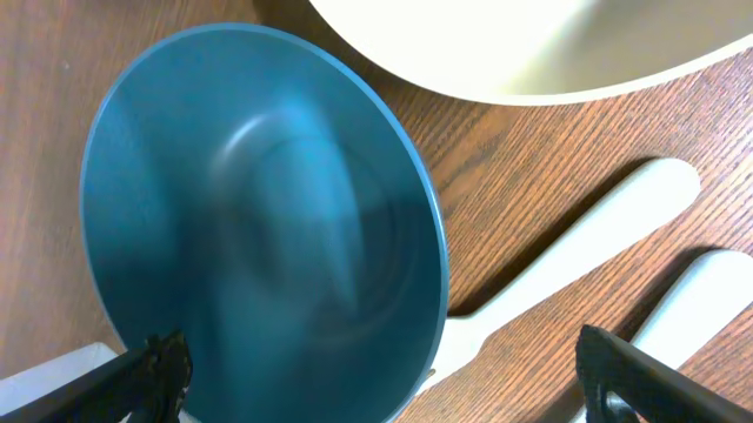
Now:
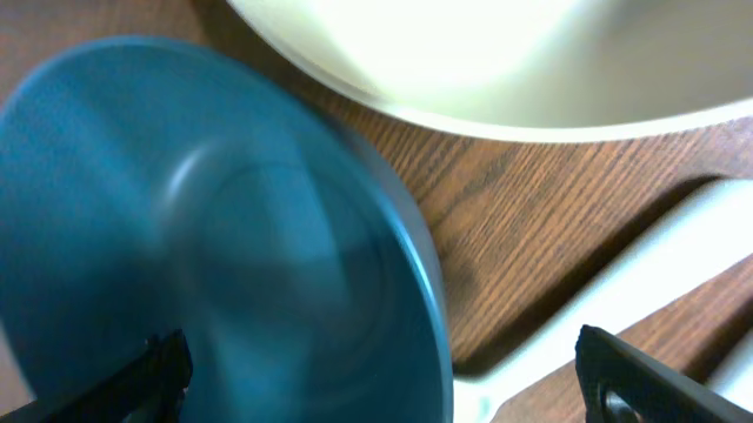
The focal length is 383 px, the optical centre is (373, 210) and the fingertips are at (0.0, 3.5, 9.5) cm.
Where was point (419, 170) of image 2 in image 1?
[429, 147]
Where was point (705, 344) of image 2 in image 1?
[646, 291]
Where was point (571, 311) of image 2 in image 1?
[541, 262]
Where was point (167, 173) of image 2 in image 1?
[222, 141]
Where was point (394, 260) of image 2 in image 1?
[405, 218]
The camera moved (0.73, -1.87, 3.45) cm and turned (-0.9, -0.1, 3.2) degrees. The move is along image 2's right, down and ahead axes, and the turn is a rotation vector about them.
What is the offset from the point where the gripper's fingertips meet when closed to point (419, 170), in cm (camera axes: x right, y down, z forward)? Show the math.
Match in image 1: (429, 147)
Lens distortion: small
Corrected for the turn = (429, 147) rotated by (0.9, 0.1, -3.2) degrees = (426, 138)
Shift in y = 138 − 170 = -32 px
Pixels from centre = 138 − 210 = -72 px
Depth = (focal length × move down − pixels from centre × move ahead) / shift = (383 × (-1.87) − (-72) × 3.45) / (-32) = (-716.21 − (-248.4)) / (-32) = -467.81 / (-32) = 14.6 cm
Right of the camera = (x − centre x) × depth / focal length = (419 − 373) × 14.6 / 383 = 1.8 cm
Down from the camera = (y − centre y) × depth / focal length = (170 − 210) × 14.6 / 383 = -1.5 cm
Offset = (right, down, depth) − fingertips = (1.8, -1.5, 14.6) − (0.0, 3.5, 9.5) = (1.8, -5.0, 5.1) cm
Between the fingers? no
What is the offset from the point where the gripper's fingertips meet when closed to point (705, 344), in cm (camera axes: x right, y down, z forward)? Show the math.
Match in image 1: (646, 291)
Lens distortion: small
Corrected for the turn = (646, 291) rotated by (0.9, 0.1, -3.2) degrees = (650, 270)
Shift in y = 270 − 344 = -74 px
Pixels from centre = 270 − 210 = 60 px
Depth = (focal length × move down − pixels from centre × move ahead) / shift = (383 × (-1.87) − 60 × 3.45) / (-74) = (-716.21 − 207) / (-74) = -923.21 / (-74) = 12.5 cm
Right of the camera ≈ 11.0 cm
Down from the camera ≈ 4.5 cm
Offset = (right, down, depth) − fingertips = (11.0, 4.5, 12.5) − (0.0, 3.5, 9.5) = (11.0, 1.0, 3.0) cm
Between the fingers? no
